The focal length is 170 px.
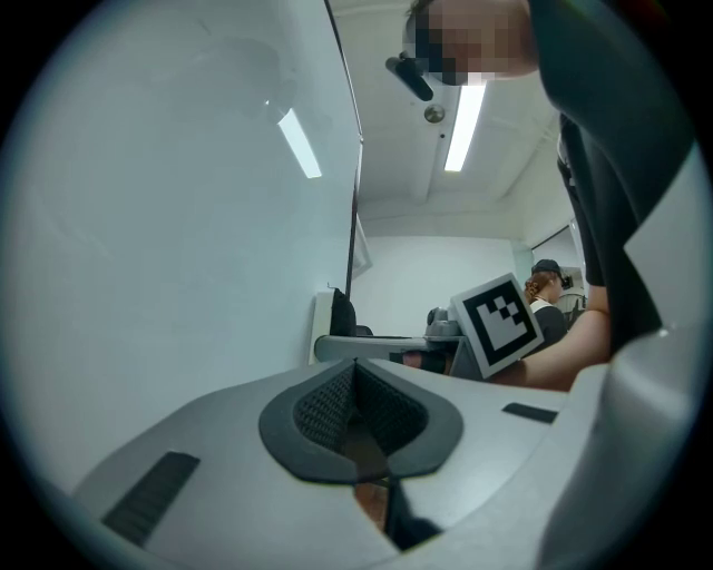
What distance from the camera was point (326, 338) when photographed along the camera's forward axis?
0.489 ft

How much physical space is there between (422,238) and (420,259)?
0.43 metres

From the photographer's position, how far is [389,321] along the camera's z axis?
2.54 m

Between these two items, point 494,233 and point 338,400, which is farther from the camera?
point 494,233

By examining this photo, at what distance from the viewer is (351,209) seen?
351 millimetres

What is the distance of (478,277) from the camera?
2.36 meters

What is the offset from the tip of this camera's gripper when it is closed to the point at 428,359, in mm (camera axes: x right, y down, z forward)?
(50, 8, 13)

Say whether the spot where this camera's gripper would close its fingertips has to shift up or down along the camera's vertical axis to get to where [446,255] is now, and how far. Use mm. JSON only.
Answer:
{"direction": "up", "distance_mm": 516}

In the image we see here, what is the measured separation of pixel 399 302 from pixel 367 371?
102.54 inches

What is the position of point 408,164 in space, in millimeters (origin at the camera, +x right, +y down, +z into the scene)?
(851, -1935, 2338)

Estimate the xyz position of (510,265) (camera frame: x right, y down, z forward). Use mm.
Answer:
(2612, -293, 2240)

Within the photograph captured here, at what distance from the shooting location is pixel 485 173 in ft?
7.27

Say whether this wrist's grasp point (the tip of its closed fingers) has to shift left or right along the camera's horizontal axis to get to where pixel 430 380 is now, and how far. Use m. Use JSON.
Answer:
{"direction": "right", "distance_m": 0.030}

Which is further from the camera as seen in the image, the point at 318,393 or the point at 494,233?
the point at 494,233

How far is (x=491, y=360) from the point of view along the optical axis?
93mm

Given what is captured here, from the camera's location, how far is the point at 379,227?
10.298 ft

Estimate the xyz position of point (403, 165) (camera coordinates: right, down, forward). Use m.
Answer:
(0.785, -1.932, 2.373)

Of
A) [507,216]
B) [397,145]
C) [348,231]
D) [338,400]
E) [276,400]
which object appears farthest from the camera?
[507,216]

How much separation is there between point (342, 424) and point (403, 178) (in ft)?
10.98

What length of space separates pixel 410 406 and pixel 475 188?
3.93 metres

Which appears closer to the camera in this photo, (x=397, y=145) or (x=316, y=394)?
(x=316, y=394)

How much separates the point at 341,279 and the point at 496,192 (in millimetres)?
3901

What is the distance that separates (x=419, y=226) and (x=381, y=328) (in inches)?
77.57

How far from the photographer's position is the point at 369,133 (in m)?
1.87

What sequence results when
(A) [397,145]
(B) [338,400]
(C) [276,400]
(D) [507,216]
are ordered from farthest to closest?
(D) [507,216]
(A) [397,145]
(B) [338,400]
(C) [276,400]

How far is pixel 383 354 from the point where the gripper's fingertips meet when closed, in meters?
0.03

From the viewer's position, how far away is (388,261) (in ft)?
9.39
